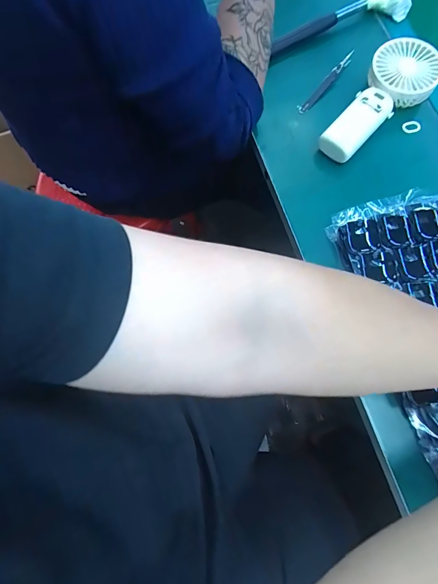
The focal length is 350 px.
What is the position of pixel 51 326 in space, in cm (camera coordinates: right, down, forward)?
(-7.6, 1.6, 16.1)

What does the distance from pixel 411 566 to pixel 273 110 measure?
520 mm

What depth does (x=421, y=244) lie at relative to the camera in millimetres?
380

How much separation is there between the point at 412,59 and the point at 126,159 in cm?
51.0

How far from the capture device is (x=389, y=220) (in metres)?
0.391

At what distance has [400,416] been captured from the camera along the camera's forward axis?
0.348m

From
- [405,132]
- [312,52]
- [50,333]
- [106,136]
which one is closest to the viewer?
[50,333]

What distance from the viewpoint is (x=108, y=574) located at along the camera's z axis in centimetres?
26.3

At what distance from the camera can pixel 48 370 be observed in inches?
6.58

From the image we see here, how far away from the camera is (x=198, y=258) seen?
20.4 cm

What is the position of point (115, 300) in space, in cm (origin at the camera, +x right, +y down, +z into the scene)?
(-4.9, 0.4, 16.8)

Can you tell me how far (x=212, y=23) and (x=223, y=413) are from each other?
18.06 inches

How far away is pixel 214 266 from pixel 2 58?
27.17 inches

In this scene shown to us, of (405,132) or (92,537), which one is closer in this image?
(92,537)

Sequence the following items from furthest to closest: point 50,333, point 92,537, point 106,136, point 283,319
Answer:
point 106,136 → point 92,537 → point 283,319 → point 50,333

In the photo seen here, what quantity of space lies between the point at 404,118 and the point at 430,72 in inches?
2.25

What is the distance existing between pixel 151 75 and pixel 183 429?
0.523 m

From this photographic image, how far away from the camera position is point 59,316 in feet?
0.531

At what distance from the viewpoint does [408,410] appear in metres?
0.331

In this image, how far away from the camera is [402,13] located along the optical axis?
507mm

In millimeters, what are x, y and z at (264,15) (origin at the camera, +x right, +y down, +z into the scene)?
(49, -298, 376)

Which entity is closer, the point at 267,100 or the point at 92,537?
the point at 92,537

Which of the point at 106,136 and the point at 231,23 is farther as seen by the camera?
the point at 106,136
